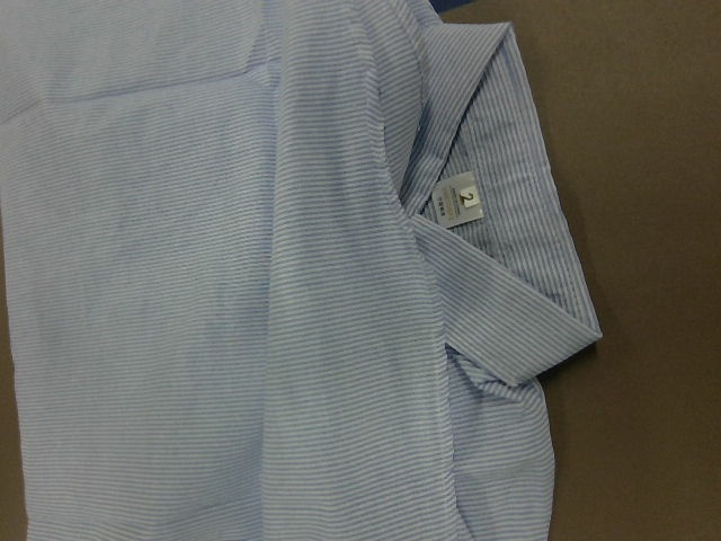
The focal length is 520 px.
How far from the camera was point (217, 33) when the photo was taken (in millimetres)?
326

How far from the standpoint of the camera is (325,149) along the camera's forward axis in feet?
0.81

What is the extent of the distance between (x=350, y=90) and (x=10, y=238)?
0.974ft

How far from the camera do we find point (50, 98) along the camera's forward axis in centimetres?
37.0

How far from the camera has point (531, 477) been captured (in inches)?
9.75

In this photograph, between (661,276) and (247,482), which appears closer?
(661,276)

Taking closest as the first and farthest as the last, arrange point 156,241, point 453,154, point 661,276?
1. point 661,276
2. point 453,154
3. point 156,241

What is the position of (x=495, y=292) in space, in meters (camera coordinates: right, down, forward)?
(0.064, 0.011, 0.250)

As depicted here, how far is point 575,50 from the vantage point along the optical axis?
0.26 metres

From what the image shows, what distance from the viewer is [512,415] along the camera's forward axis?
0.25 metres

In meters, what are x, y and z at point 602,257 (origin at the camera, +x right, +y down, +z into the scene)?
(0.115, -0.005, 0.249)

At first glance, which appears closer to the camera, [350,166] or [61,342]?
[350,166]

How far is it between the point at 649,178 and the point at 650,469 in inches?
5.29

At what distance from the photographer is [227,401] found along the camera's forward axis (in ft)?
0.94

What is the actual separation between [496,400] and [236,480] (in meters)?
0.15

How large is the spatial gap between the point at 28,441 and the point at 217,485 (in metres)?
0.15

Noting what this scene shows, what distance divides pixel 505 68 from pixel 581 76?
0.123ft

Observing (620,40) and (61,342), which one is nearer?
(620,40)

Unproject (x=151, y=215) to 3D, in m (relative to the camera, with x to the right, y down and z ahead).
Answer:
(-0.135, -0.034, 0.334)

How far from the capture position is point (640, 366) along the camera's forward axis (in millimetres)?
241

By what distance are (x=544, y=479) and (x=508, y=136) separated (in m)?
0.17

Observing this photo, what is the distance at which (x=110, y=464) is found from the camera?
1.015 feet

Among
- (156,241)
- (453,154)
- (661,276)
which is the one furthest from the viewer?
(156,241)
